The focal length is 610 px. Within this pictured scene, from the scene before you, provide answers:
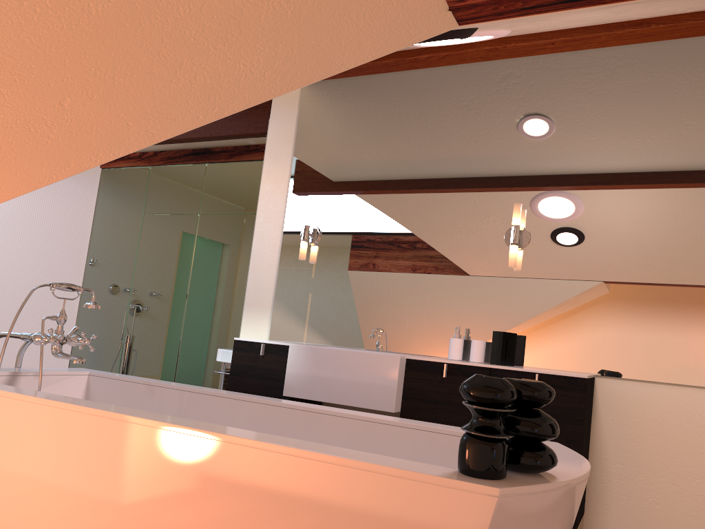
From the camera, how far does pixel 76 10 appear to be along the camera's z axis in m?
0.89

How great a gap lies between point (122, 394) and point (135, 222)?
3.65m

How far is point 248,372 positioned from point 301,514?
80.7 inches

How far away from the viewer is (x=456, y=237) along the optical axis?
3.31 metres

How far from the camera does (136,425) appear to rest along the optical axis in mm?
1577

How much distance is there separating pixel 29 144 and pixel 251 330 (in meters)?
2.78

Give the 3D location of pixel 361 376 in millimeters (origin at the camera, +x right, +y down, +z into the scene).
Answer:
(42, 425, 2961)

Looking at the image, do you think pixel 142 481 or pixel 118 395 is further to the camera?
pixel 118 395

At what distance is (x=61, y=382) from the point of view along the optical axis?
8.32ft

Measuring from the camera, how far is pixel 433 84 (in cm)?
354

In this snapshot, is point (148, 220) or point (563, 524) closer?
point (563, 524)

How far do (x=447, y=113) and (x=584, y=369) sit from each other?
1.59 meters

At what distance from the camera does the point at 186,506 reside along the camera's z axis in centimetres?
149

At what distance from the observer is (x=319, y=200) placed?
3.73 m

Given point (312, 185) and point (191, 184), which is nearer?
point (312, 185)

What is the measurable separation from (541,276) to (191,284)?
3359 millimetres

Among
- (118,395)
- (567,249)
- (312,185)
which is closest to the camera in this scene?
(118,395)

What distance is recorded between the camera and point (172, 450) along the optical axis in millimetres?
1518

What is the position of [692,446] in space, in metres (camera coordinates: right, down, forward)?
(1.52, 0.70, 2.72)

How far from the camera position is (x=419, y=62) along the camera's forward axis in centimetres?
248

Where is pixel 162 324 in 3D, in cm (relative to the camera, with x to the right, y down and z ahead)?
(-172, 32, 552)

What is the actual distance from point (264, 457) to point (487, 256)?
6.92 ft

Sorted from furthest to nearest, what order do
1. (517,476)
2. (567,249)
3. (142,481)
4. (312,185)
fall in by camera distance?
(312,185) → (567,249) → (142,481) → (517,476)
